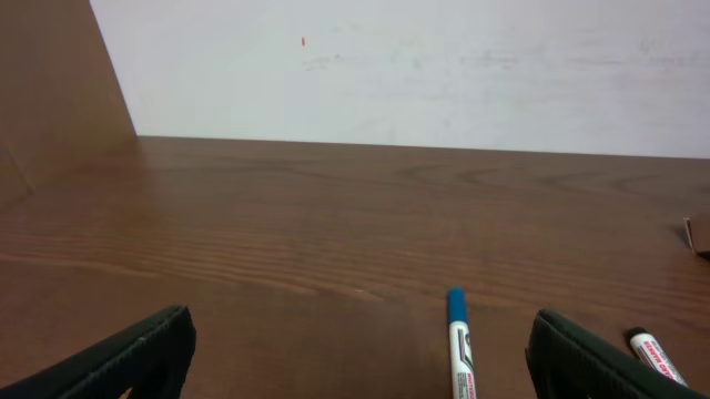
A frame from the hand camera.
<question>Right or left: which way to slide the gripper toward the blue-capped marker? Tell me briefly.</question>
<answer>That's right.</answer>
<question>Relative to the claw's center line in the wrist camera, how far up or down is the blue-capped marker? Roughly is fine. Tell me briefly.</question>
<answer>The blue-capped marker is 14 centimetres down.</answer>
